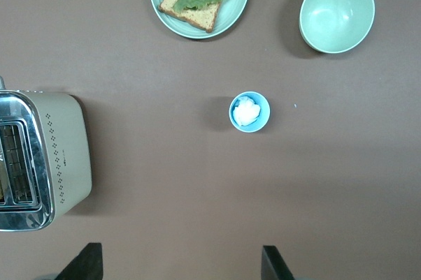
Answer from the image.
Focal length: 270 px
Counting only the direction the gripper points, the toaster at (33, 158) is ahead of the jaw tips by 295 mm.
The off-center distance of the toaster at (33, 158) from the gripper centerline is 272 mm to the left.
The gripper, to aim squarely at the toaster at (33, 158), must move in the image up.
